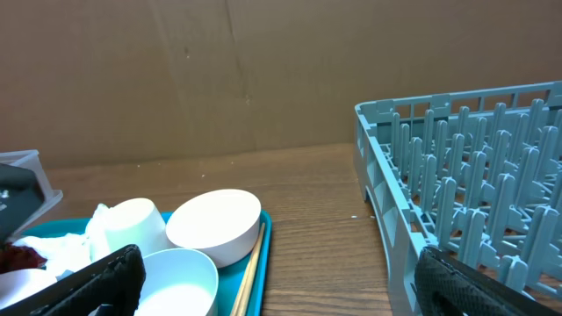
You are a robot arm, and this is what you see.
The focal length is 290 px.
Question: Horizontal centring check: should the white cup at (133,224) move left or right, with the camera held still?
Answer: right

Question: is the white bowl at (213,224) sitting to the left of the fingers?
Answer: yes

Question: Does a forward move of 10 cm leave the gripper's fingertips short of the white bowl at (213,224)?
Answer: yes

